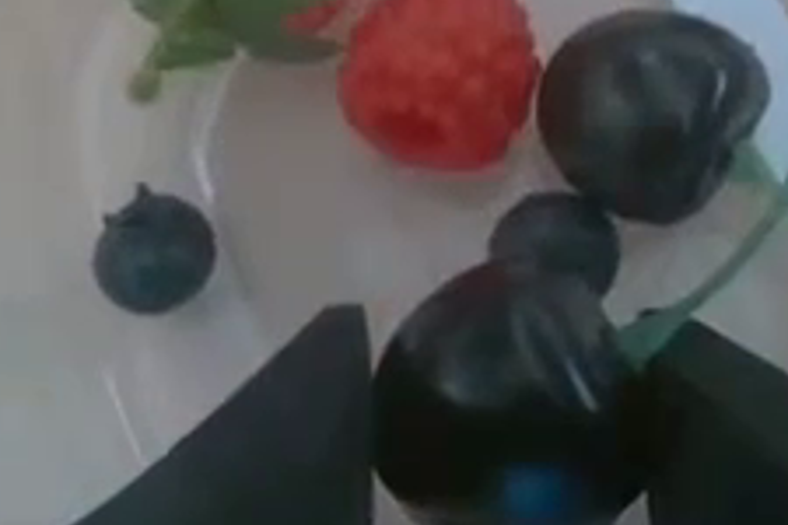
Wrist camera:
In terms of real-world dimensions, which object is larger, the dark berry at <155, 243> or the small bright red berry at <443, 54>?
the small bright red berry
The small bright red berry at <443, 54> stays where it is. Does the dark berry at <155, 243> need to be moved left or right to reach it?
right
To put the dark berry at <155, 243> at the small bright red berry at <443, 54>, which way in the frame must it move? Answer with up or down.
up
